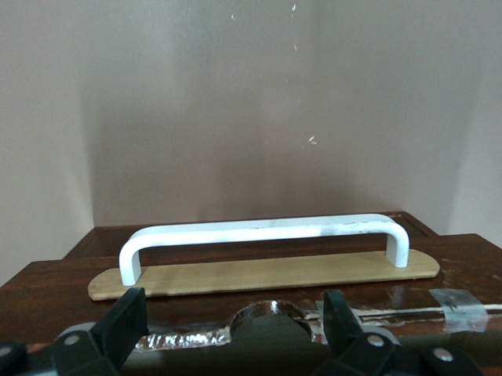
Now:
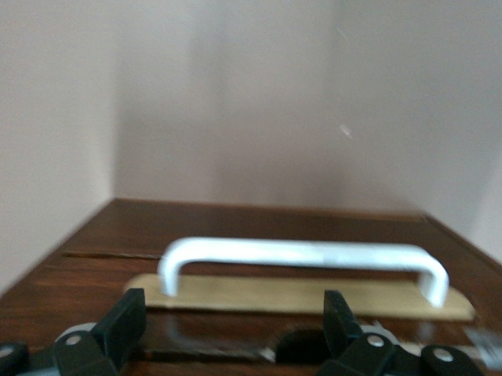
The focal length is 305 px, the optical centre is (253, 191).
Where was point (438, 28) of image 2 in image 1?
[391, 33]
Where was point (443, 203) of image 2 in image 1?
[418, 199]
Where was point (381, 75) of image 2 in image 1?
[341, 83]
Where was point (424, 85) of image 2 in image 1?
[385, 88]
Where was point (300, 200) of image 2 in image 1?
[276, 211]
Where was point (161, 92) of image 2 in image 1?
[128, 120]
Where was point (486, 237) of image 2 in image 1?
[465, 228]
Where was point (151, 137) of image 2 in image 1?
[124, 164]
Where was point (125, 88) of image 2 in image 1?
[92, 119]
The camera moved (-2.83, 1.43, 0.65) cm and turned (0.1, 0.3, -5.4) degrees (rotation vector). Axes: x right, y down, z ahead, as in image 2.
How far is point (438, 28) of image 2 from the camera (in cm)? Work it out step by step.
In image 1: (391, 33)
Lens distortion: small
Corrected for the turn = (391, 33) rotated by (-0.1, -0.3, 5.4) degrees = (403, 48)
Disparity in x = 403 - 438 = -35 px
Pixels from centre = 403 - 253 = 150 px
Depth = (focal length * move right - pixels from centre * move ahead) / disparity = (305 * (-2.83) - 150 * 0.65) / (-35) = (-863.15 - 97.5) / (-35) = -960.65 / (-35) = 27.4 cm
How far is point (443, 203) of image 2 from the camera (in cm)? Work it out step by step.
In image 1: (418, 199)
Lens distortion: small
Corrected for the turn = (418, 199) rotated by (-0.1, -0.3, 5.4) degrees = (414, 215)
Disparity in x = 414 - 443 = -29 px
Pixels from centre = 414 - 253 = 161 px
Depth = (focal length * move right - pixels from centre * move ahead) / disparity = (305 * (-2.83) - 161 * 0.65) / (-29) = (-863.15 - 104.65) / (-29) = -967.8 / (-29) = 33.4 cm
